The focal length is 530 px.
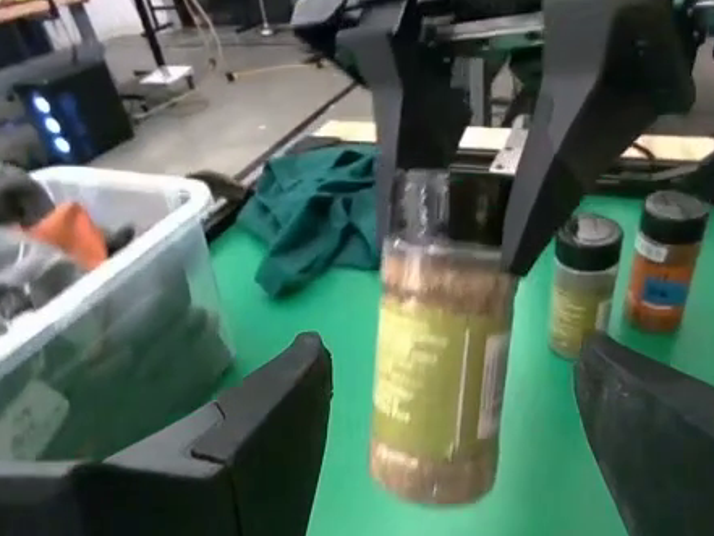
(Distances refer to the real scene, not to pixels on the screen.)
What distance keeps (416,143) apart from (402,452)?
0.349 ft

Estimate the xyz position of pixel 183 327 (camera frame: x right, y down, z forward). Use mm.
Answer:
(-124, 43, 389)

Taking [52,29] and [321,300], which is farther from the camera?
[52,29]

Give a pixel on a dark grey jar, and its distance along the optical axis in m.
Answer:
[437,361], 0.155 m

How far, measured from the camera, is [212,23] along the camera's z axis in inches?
222.92

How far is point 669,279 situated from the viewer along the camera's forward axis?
0.369m

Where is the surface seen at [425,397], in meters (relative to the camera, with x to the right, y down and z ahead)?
(0.021, 0.039, 0.158)

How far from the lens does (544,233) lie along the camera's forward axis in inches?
5.87

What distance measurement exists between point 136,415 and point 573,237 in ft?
1.049

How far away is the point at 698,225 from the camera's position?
0.347m

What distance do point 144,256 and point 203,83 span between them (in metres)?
5.026

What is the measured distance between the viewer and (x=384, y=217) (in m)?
0.179

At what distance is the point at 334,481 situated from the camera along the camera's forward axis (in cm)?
34.4

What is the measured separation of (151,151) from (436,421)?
3.788 meters

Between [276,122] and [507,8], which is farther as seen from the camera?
[276,122]

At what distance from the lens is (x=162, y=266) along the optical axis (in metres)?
0.355

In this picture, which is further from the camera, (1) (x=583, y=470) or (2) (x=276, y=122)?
(2) (x=276, y=122)

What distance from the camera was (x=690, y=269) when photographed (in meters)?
0.366
